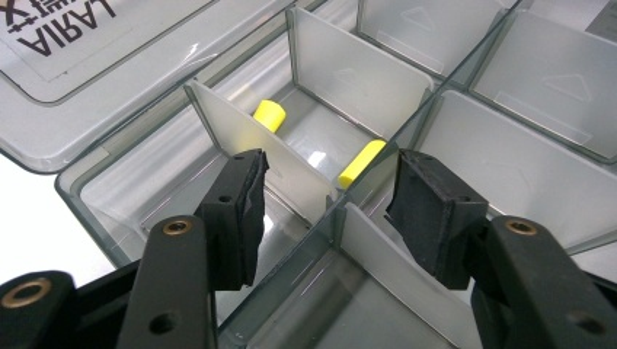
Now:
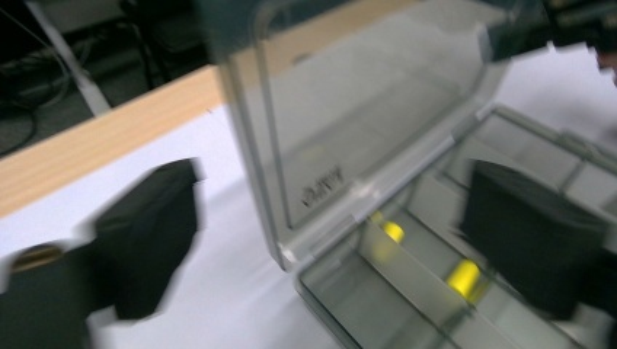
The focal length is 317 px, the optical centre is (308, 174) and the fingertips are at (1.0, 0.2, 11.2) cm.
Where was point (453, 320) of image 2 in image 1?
[329, 222]
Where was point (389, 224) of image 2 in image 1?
[262, 103]
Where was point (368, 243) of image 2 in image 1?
[223, 132]
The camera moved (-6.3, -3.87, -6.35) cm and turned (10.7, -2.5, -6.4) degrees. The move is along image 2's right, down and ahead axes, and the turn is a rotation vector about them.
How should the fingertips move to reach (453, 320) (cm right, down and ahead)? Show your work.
Same point in image 1: (329, 222)
Lens distortion: small
Without the rotation = (329, 222) rotated by (-10.7, 2.5, 6.4) degrees = (335, 288)
Parallax in x = 335 − 453 = -118 px
Pixels from centre = 335 − 308 = 27 px
Depth = (focal length × move right − pixels from centre × move ahead) ÷ parallax = (317 × (-6.3) − 27 × (-6.35)) ÷ (-118) = (-1997.1 − (-171.45)) ÷ (-118) = -1825.65 ÷ (-118) = 15.5 cm
Right of the camera = (x − centre x) × depth ÷ focal length = (453 − 308) × 15.5 ÷ 317 = 7.1 cm
Down from the camera = (y − centre y) × depth ÷ focal length = (320 − 174) × 15.5 ÷ 317 = 7.1 cm
Offset = (right, down, depth) − fingertips = (7.1, 7.1, 15.5) − (1.0, 0.2, 11.2) = (6.1, 6.9, 4.3) cm
If I closed now, would that point be between the fingertips? no
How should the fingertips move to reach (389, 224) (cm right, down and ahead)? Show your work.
Same point in image 1: (262, 103)
Lens distortion: small
Without the rotation = (262, 103) rotated by (-10.7, 2.5, 6.4) degrees = (282, 160)
Parallax in x = 282 − 389 = -107 px
Pixels from centre = 282 − 308 = -26 px
Depth = (focal length × move right − pixels from centre × move ahead) ÷ parallax = (317 × (-6.3) − (-26) × (-6.35)) ÷ (-107) = (-1997.1 − 165.1) ÷ (-107) = -2162.2 ÷ (-107) = 20.2 cm
Right of the camera = (x − centre x) × depth ÷ focal length = (389 − 308) × 20.2 ÷ 317 = 5.2 cm
Down from the camera = (y − centre y) × depth ÷ focal length = (224 − 174) × 20.2 ÷ 317 = 3.2 cm
Offset = (right, down, depth) − fingertips = (5.2, 3.2, 20.2) − (1.0, 0.2, 11.2) = (4.2, 3.0, 9.0) cm
If I closed now, would that point be between the fingertips? no
